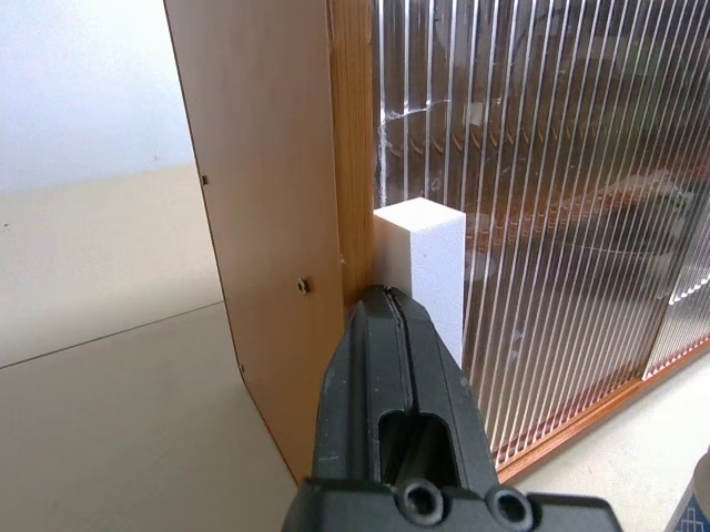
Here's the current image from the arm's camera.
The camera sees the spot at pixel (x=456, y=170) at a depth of 12 cm.
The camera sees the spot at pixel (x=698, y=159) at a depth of 17 cm.
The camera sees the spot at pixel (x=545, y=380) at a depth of 18 cm.
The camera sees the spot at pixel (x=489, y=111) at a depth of 11 cm.
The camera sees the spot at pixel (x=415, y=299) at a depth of 10 cm.
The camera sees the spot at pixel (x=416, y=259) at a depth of 10 cm.
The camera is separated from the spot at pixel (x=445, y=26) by 10 cm.
